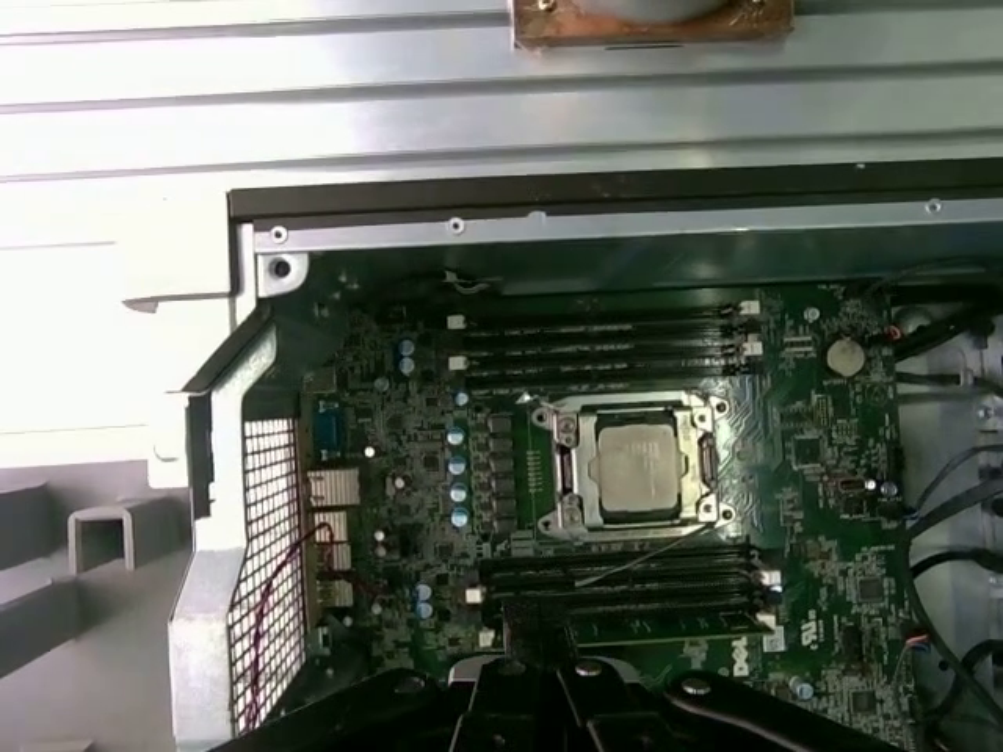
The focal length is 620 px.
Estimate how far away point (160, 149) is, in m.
0.343
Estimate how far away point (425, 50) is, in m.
0.346
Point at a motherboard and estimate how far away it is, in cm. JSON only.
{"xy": [666, 469], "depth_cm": 31.4}
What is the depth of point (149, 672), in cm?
32.9
